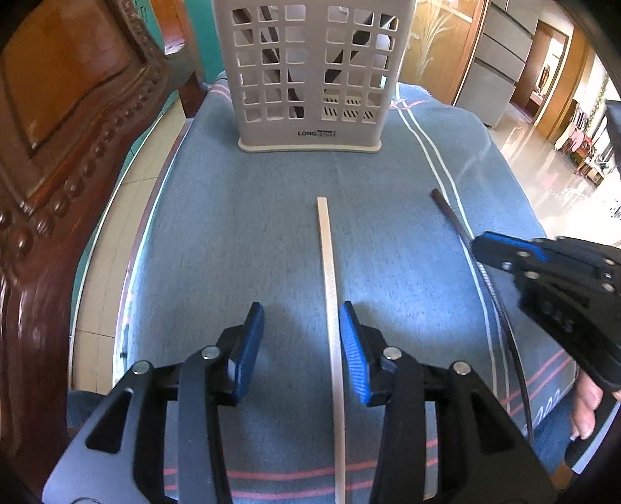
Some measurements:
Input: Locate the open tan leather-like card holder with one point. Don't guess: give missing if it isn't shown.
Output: missing
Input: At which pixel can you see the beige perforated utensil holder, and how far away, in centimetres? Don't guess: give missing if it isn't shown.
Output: (310, 73), 13.9 cm
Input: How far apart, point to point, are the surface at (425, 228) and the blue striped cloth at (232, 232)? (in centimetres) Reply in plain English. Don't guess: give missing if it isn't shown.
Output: Roughly 13.8 cm.
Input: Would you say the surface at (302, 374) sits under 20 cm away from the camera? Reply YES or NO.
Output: YES
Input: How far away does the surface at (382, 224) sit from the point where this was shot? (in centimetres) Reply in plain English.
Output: Around 16.0 cm.
